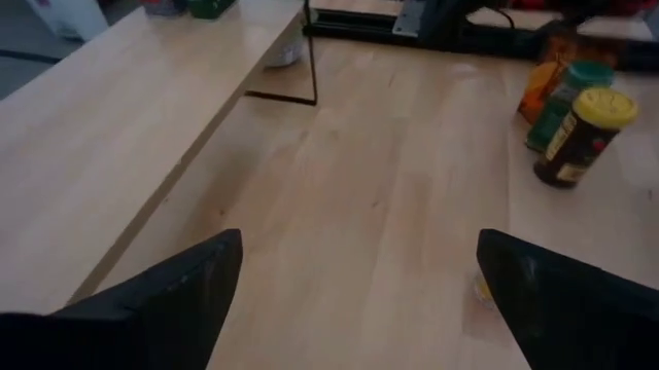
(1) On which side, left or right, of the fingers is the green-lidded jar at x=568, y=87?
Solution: right
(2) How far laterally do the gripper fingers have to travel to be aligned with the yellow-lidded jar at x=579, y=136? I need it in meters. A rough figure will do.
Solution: 0.24 to the right
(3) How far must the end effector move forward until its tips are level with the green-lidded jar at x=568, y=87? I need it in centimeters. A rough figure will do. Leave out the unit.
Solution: 28
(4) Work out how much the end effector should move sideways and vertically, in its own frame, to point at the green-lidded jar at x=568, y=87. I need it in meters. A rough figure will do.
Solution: 0.25 to the right and 0.04 up
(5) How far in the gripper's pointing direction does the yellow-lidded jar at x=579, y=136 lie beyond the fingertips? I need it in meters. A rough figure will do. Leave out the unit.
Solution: 0.24
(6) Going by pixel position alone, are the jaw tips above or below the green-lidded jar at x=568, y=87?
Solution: below
